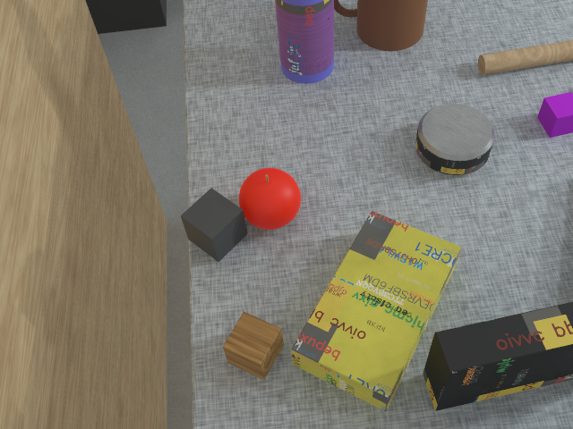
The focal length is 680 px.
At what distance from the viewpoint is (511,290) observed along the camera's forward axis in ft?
2.238

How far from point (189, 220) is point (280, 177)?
0.343 feet

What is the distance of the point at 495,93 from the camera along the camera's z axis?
0.834m

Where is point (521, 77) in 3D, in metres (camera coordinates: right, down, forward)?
(0.294, -0.172, 0.846)

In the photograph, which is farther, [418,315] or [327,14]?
[327,14]

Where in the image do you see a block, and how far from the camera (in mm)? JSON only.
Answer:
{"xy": [253, 345], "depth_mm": 622}

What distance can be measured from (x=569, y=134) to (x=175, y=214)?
3.690ft

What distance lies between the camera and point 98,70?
1.196m

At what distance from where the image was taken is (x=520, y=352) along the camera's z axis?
1.788ft

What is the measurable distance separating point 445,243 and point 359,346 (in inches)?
5.54

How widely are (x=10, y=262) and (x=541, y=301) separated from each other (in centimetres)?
54.7

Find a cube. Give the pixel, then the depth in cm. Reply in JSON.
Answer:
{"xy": [215, 224], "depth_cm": 69.3}

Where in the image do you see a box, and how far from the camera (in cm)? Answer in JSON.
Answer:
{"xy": [376, 309], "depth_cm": 63.7}

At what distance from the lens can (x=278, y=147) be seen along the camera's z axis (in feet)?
2.642

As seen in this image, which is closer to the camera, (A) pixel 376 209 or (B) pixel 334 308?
(B) pixel 334 308

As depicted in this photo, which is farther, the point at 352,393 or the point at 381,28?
the point at 381,28

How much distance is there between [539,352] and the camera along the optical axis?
0.545 meters

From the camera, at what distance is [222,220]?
69.5cm

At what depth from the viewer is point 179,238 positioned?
5.528ft

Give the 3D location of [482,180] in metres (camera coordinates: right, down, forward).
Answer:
(0.220, -0.039, 0.761)
